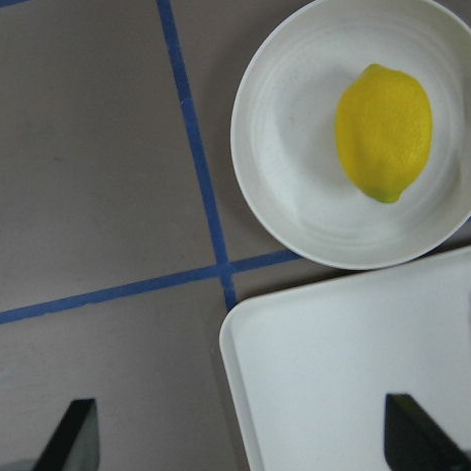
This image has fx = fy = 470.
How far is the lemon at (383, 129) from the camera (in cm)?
30.1
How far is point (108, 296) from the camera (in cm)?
38.8
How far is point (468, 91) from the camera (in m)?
0.349
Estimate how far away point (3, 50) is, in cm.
35.8
